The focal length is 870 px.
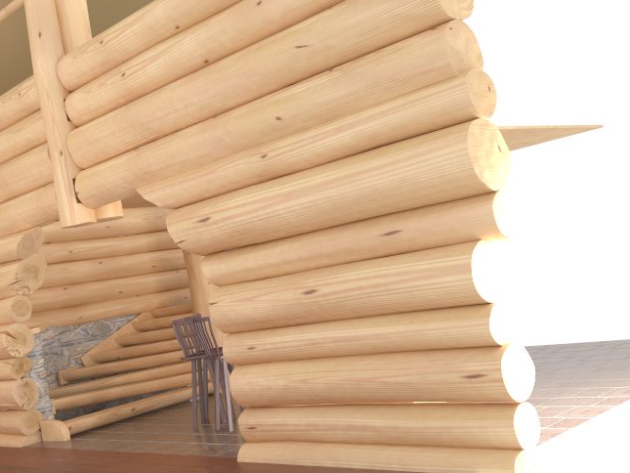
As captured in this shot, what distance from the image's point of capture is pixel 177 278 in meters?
14.7

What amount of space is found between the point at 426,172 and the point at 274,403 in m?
2.69

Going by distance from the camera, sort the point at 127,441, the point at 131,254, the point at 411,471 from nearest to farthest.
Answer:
1. the point at 411,471
2. the point at 127,441
3. the point at 131,254

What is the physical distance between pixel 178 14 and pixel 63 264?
20.7ft

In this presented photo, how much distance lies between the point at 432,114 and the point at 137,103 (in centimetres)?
356

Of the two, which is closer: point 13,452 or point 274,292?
point 274,292

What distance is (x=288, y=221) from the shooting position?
287 inches

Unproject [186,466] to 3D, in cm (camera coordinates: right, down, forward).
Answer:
(-122, 218, 806)

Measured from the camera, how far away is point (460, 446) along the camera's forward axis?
6365 mm

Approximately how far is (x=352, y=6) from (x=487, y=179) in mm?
1722

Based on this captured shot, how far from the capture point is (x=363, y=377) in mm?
6837

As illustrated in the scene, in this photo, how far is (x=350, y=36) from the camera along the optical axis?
22.0 feet

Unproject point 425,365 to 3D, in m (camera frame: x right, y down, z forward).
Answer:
(0.82, 0.96, 6.46)

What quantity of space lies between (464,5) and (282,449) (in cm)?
396

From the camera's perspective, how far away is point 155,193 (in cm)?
859

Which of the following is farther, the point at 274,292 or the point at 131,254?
the point at 131,254

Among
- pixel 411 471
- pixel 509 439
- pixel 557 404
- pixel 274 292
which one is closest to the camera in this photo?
pixel 509 439

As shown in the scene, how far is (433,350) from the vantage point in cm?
654

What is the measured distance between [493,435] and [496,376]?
437mm

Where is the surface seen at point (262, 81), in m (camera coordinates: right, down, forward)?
(-0.45, -1.32, 7.44)

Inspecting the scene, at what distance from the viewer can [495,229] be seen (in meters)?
6.10

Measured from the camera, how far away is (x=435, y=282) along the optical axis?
6.30m

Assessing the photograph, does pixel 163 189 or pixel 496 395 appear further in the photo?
pixel 163 189
